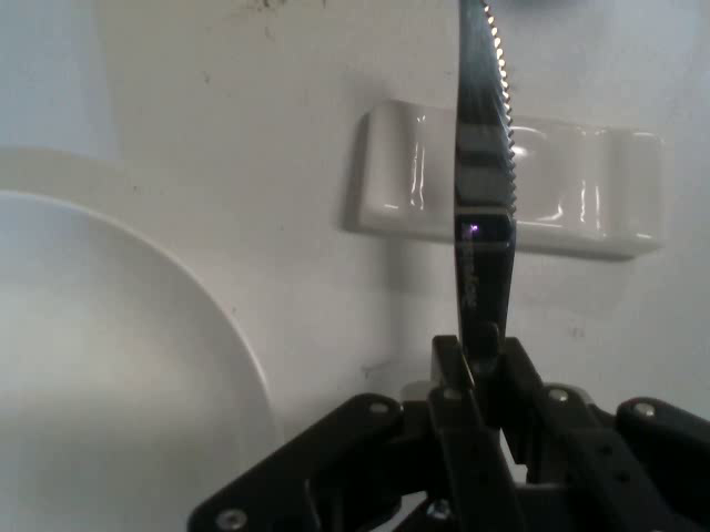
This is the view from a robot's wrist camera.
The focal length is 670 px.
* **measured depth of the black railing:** Not found.
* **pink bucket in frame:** No.
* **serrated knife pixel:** (485, 166)
